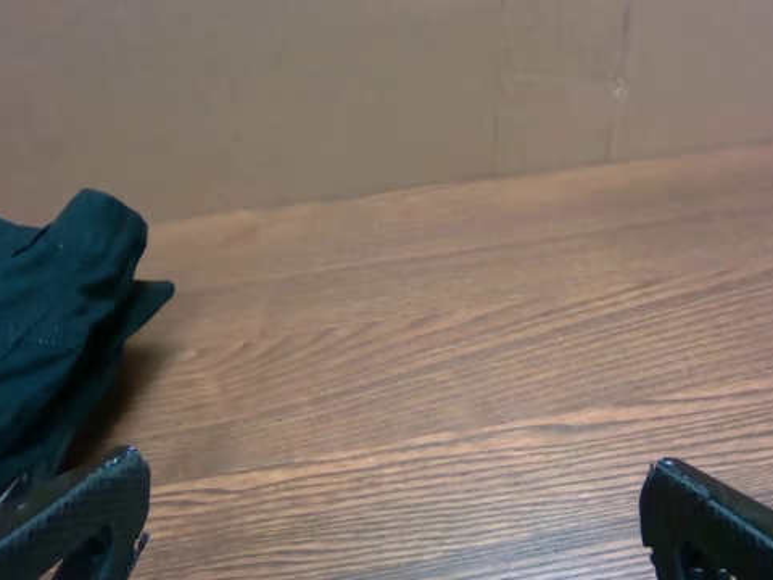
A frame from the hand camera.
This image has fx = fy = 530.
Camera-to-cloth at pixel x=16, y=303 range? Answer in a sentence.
From the lens, the cloth at pixel x=16, y=303 is about 25.9 cm away.
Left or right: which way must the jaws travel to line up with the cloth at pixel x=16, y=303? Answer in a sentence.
Relative to the gripper, the cloth at pixel x=16, y=303 is on the left.
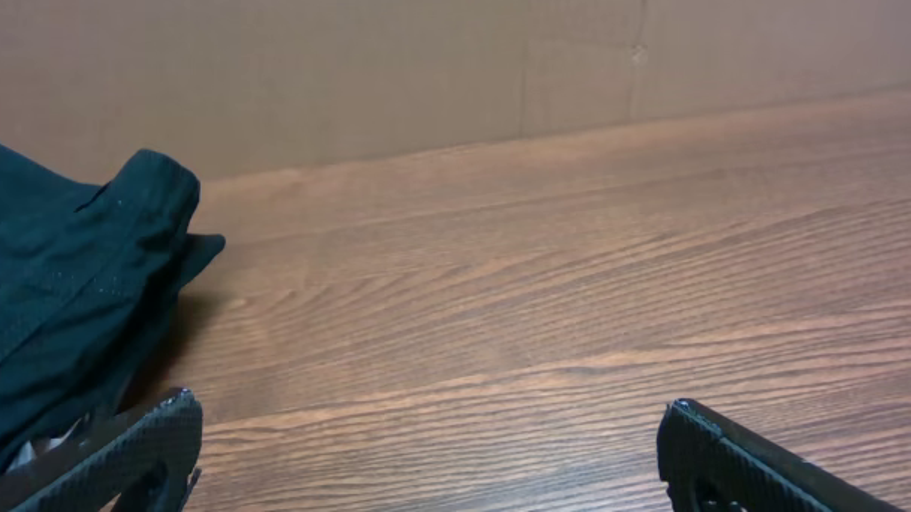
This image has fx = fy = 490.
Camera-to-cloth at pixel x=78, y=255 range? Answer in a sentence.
From the lens, the cloth at pixel x=78, y=255 is about 26.0 cm away.
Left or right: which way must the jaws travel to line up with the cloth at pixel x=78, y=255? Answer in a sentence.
Relative to the gripper, the cloth at pixel x=78, y=255 is on the left.
